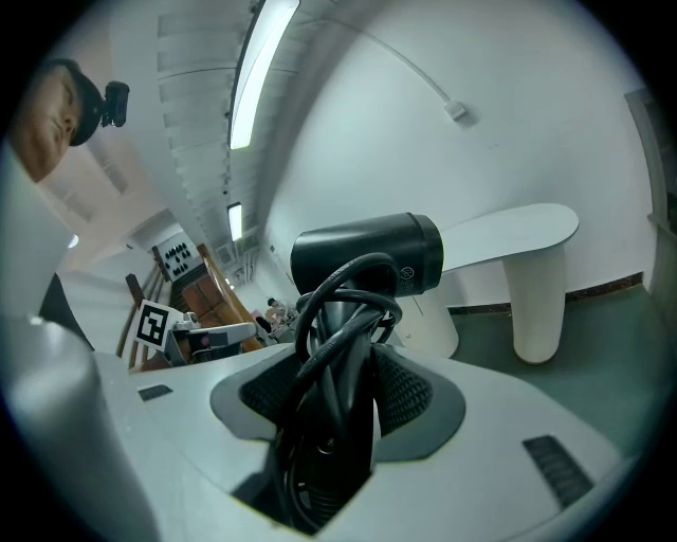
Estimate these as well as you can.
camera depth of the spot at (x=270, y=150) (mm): 1733
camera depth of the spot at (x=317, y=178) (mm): 1486
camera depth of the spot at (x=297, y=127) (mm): 1269
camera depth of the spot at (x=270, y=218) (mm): 2750
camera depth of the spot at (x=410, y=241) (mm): 106
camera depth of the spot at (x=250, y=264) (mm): 4743
